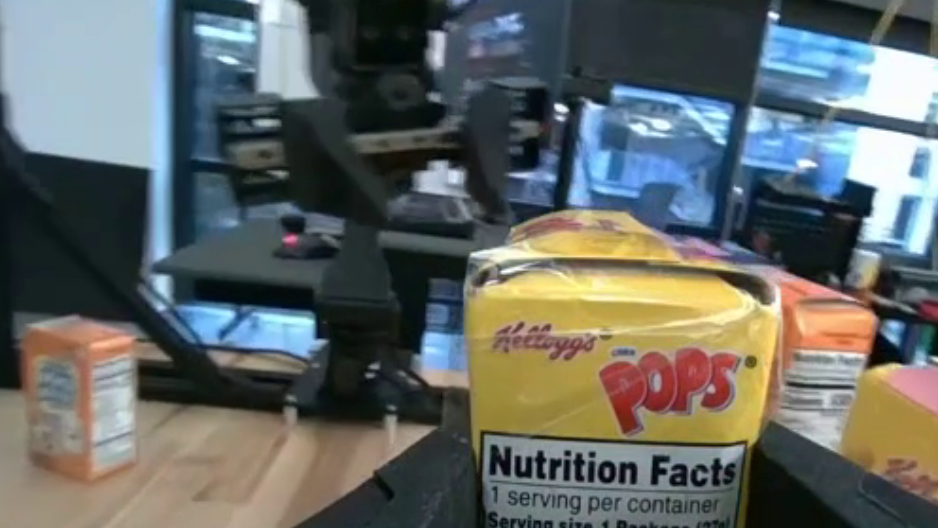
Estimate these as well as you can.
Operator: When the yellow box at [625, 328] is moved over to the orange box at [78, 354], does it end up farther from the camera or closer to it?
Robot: Farther
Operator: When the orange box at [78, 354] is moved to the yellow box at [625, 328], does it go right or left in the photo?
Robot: Right
